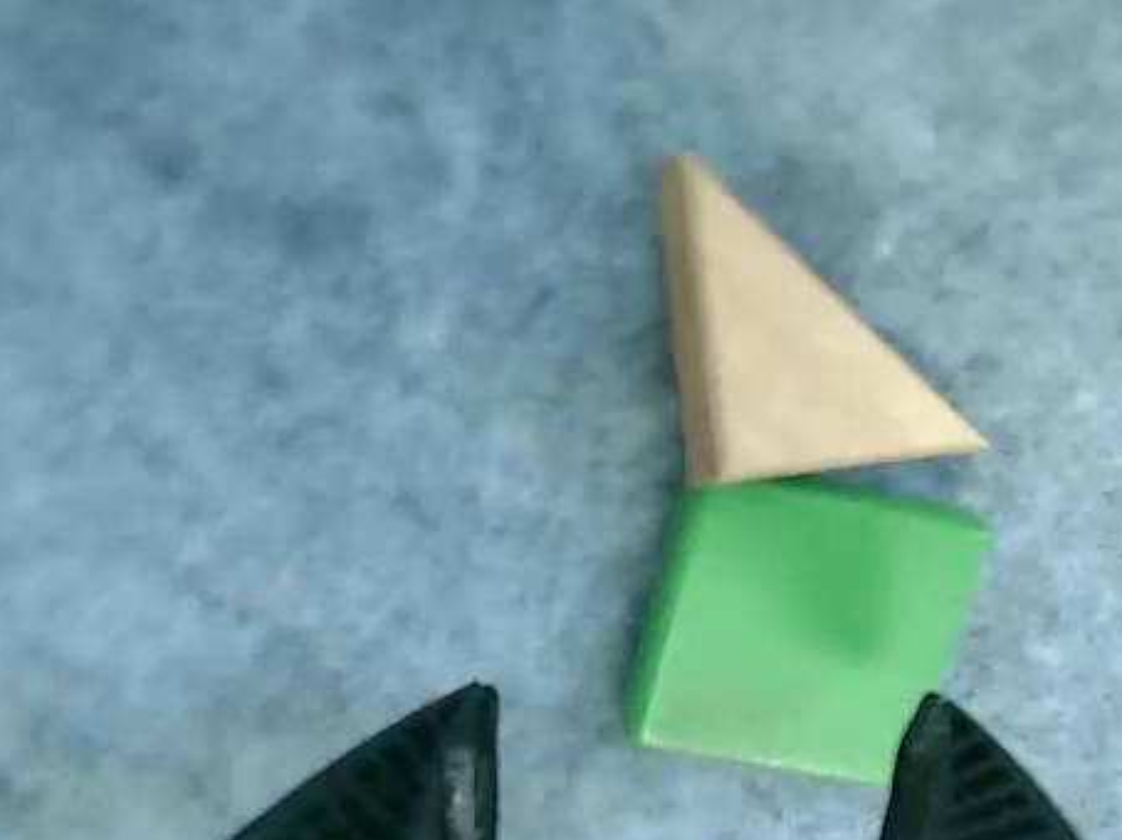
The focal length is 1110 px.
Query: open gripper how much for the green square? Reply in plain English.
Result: Approximately 4 centimetres.
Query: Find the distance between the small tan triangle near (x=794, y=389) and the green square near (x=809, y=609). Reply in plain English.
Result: Somewhere around 3 centimetres.
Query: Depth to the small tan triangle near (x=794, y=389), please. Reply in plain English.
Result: The small tan triangle near (x=794, y=389) sits about 12 centimetres away.
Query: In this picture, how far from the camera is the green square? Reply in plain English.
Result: 13 centimetres, roughly.
